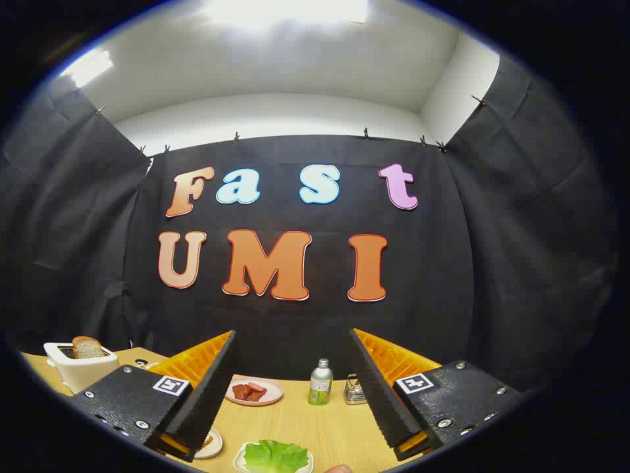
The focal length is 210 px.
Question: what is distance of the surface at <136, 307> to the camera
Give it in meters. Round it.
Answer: ~0.82 metres.

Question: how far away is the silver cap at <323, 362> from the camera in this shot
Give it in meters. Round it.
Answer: ~0.48 metres.

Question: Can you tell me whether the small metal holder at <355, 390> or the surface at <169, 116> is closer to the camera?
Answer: The small metal holder at <355, 390>.

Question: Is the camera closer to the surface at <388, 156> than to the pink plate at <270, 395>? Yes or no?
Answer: No.

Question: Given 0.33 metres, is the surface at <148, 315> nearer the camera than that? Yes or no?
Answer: No.

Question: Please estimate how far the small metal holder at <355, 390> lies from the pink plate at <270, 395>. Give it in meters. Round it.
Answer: ~0.27 metres.

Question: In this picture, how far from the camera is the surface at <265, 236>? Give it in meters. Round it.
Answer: ~0.92 metres.

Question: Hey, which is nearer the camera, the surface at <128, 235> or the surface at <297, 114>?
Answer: The surface at <128, 235>.

